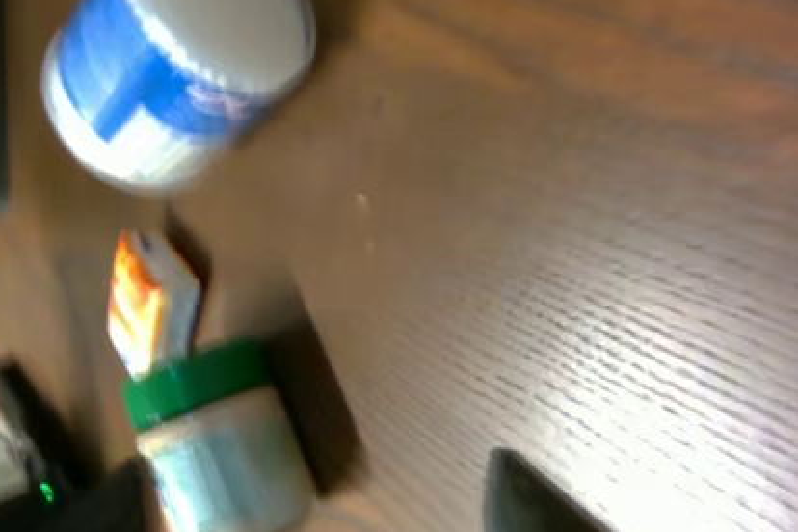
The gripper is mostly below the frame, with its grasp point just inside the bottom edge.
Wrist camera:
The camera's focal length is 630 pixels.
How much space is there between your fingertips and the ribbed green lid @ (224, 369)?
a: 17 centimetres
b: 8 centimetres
a: 17 centimetres

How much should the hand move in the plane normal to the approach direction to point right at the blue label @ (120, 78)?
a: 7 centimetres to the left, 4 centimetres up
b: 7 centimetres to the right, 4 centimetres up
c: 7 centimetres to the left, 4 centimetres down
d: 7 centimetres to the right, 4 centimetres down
a: 7 centimetres to the left, 4 centimetres up

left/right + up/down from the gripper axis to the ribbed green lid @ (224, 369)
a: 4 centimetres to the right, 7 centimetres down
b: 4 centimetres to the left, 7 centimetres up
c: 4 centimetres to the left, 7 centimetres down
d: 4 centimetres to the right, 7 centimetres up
c: 4 centimetres to the left, 7 centimetres down

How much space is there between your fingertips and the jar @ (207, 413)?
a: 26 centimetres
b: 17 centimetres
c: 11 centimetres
b: 17 centimetres

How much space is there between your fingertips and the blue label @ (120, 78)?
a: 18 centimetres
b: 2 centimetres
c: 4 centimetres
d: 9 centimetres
a: 18 centimetres

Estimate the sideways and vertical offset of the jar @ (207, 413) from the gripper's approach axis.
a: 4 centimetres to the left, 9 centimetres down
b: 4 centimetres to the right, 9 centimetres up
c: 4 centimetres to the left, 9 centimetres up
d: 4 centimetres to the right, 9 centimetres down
a: 4 centimetres to the left, 9 centimetres down

